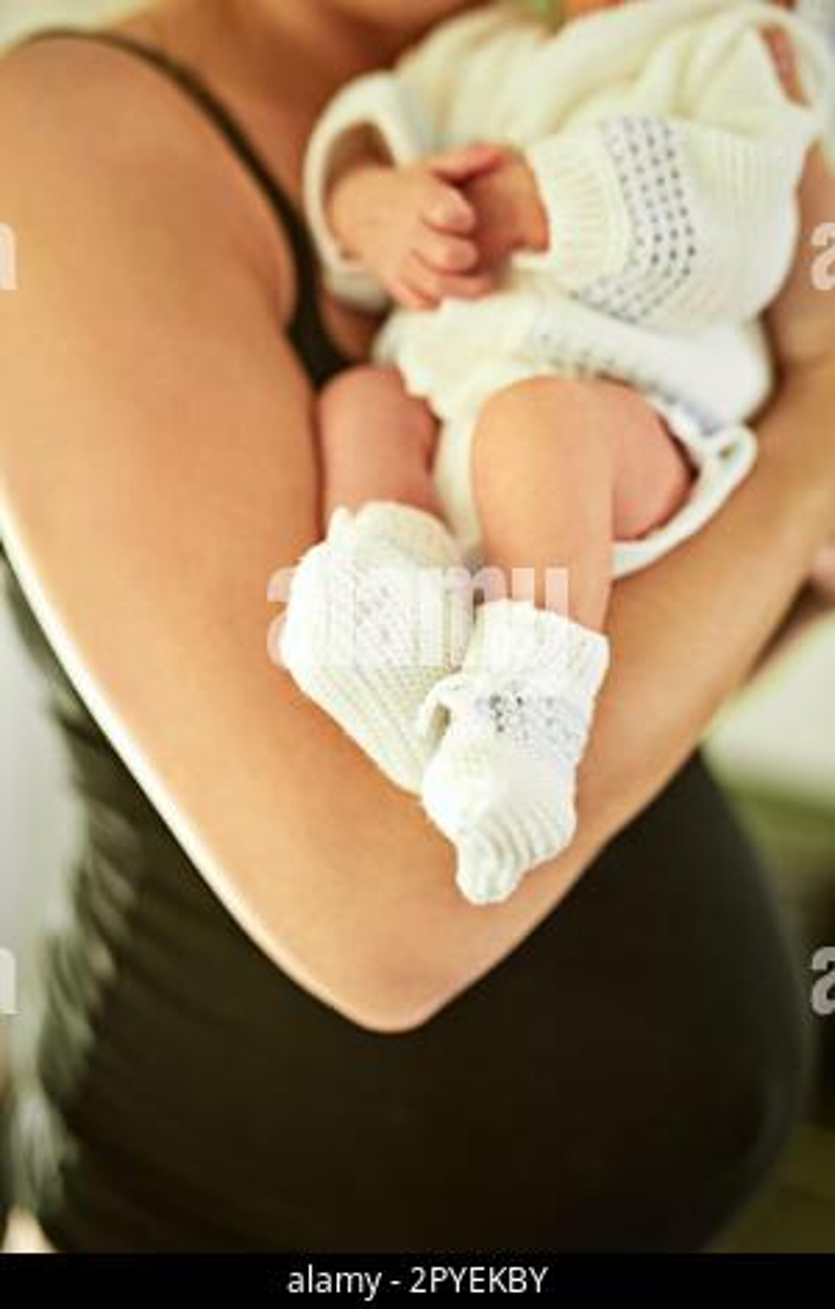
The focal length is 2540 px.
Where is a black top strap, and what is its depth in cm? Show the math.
Location: (265, 182)
Edges: (112, 32), (346, 363)
Size in pixels = √((346 - 112)² + (363 - 32)²) = 405 px
True size ≈ 13.0 cm
Depth = focal length × true size / size in pixels = 2540 × 13.0 / 405 = 81.5 cm
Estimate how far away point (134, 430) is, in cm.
74.7
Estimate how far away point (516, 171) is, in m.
0.787
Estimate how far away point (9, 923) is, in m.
1.004
